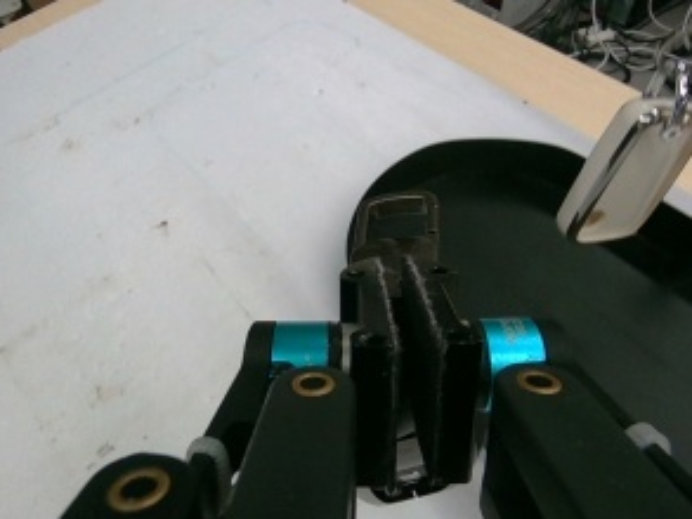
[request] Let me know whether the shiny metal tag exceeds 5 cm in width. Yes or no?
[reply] No
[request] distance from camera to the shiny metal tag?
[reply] 20.0 cm
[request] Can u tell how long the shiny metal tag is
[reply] 6.8 cm
